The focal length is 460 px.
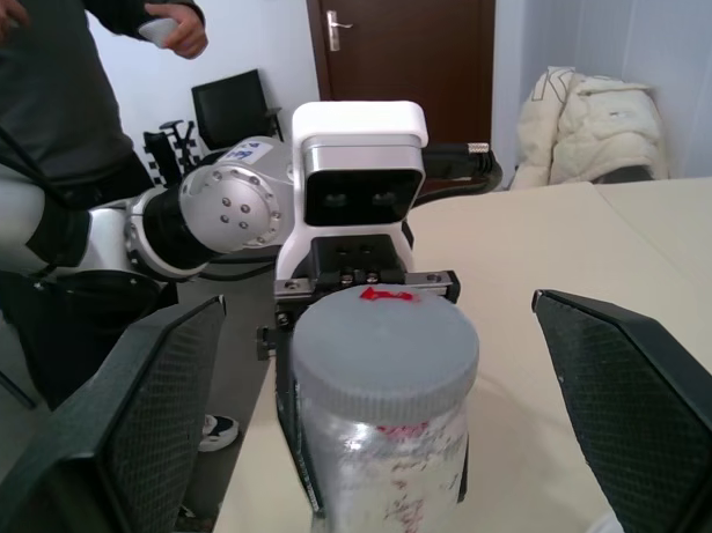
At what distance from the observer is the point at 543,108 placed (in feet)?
3.40

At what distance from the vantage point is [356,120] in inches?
6.03

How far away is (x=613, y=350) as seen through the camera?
7.5 centimetres

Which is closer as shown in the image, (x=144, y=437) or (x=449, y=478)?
(x=144, y=437)

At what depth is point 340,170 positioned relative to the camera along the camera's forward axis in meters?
0.15

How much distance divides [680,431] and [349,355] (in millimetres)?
63

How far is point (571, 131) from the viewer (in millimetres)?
991

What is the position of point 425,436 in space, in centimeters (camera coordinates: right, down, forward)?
(1.6, 3.8, 10.3)

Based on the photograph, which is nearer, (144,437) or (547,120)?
(144,437)

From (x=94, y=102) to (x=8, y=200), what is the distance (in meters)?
0.74

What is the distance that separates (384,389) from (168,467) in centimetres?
4.5

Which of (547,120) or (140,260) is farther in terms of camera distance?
(547,120)

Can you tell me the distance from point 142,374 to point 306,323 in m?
0.06

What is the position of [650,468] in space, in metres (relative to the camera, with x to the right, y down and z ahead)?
(0.043, 0.030, 0.067)

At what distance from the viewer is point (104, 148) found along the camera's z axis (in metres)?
0.89

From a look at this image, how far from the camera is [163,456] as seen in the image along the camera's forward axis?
67mm

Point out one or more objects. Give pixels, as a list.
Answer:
- person (64,72)

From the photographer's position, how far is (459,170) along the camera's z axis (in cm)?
20.2
